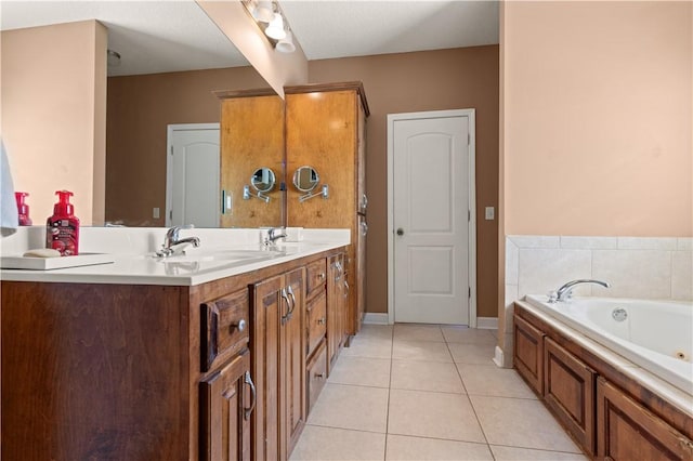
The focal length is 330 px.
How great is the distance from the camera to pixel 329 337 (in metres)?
1.78

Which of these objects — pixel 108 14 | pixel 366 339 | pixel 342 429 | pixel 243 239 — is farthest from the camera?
pixel 366 339

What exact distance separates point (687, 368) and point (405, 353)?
5.14 ft

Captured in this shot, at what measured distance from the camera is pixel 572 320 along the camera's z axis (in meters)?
1.52

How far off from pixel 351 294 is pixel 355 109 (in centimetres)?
144

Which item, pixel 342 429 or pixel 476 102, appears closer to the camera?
pixel 342 429

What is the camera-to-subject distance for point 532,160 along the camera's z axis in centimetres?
212

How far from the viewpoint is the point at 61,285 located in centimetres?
63

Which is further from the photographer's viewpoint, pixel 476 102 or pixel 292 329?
pixel 476 102

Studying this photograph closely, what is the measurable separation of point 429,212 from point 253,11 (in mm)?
2060

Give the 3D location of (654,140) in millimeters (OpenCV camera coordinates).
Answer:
(1908, -560, 2064)

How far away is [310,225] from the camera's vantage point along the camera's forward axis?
2.66 m

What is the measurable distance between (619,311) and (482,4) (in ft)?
7.45

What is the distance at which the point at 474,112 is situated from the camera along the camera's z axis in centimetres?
300

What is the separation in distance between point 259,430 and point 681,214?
265cm

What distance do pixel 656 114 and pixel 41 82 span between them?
2985 mm

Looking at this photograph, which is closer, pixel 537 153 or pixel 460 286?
pixel 537 153

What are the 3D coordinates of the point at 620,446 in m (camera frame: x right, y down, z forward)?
(0.88, 0.69, 1.07)

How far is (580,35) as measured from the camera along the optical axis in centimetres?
212

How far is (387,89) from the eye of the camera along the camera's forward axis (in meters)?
3.13

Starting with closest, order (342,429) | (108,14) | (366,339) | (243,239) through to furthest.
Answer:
(108,14)
(342,429)
(243,239)
(366,339)

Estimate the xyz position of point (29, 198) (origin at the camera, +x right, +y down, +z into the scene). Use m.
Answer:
(-0.80, -0.08, 0.84)

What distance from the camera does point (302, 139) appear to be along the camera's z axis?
265 centimetres
